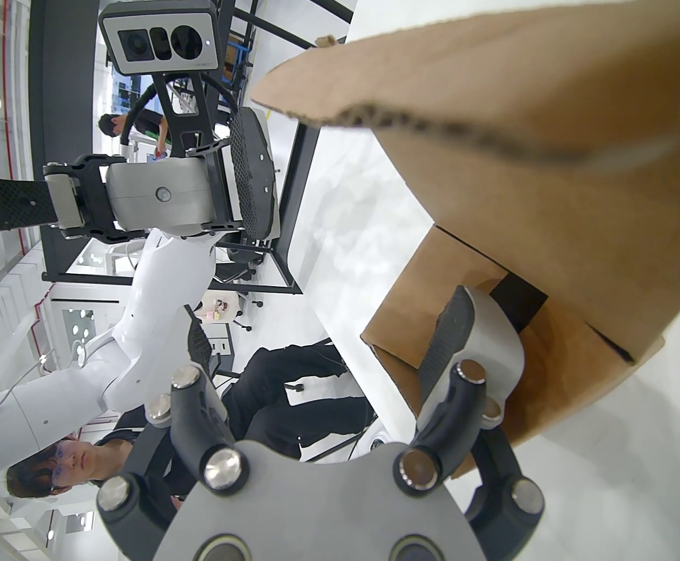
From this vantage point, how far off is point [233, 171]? Approx. 0.138 m.
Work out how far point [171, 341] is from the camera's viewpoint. Approx. 0.091 m.
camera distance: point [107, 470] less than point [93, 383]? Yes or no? No.
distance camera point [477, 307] Approx. 0.087 m.
